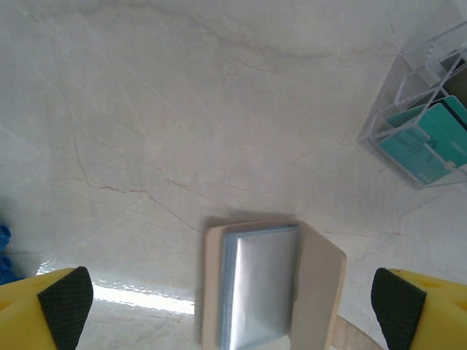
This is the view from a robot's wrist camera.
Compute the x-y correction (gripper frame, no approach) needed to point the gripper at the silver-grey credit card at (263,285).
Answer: 2.6 cm right; 10.5 cm down
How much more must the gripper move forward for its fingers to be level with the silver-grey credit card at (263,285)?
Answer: Approx. 9.7 cm
